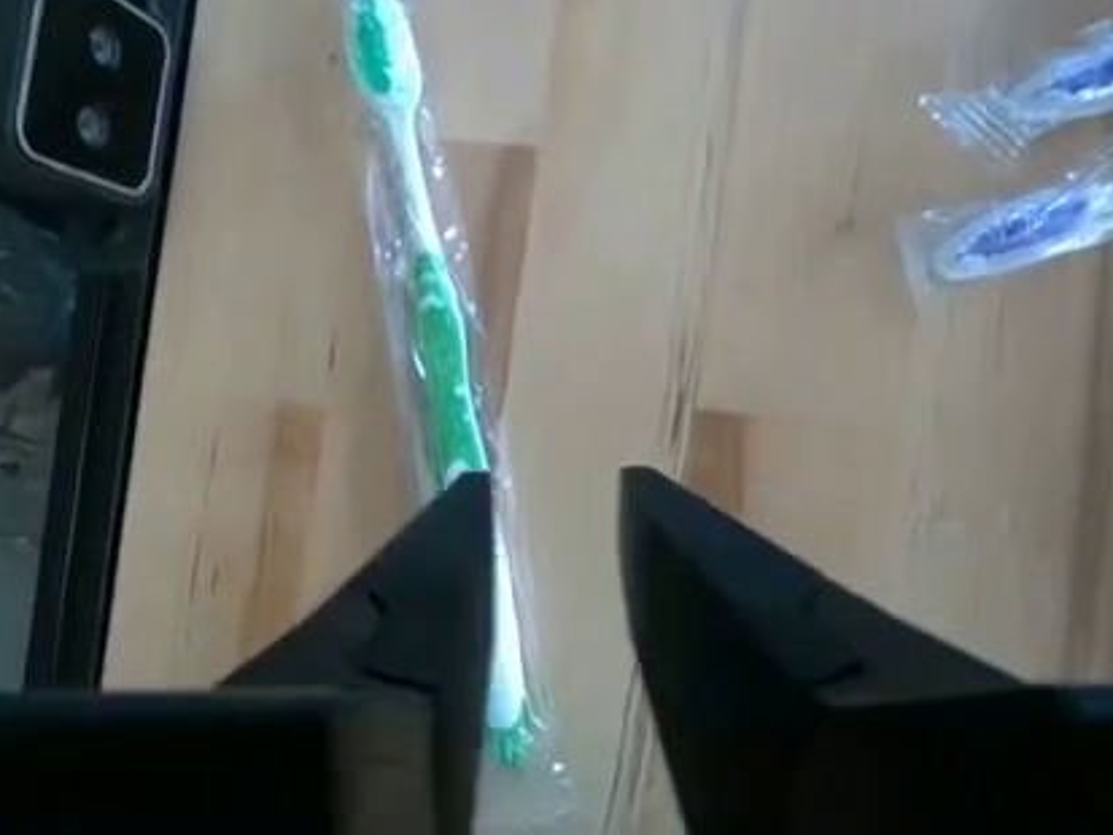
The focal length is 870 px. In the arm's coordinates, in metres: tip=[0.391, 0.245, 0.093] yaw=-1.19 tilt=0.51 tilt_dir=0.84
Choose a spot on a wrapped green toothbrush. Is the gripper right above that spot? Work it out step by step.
Wrapped green toothbrush: pixel (429, 324)
Where the gripper would land: (630, 467)
Offset right in the image ≈ -0.044 m
Offset up in the image ≈ 0.032 m
Image right, in the arm's axes = (cos(yaw), sin(yaw)) = (cos(-1.19), sin(-1.19)) = (0.372, -0.928)
Image up, in the arm's axes = (-sin(yaw), cos(yaw)) = (0.928, 0.372)
Move = offset right · image right + offset up · image up = -0.044 · (0.372, -0.928) + 0.032 · (0.928, 0.372) = (0.013, 0.053) m
Goal = tip + move = (0.391, 0.245) + (0.013, 0.053) = (0.404, 0.298) m
Length of the move = √(0.013² + 0.053²) = 0.055 m
Lined up (within 0.02 m)? 0.055 ≥ 0.02, so no
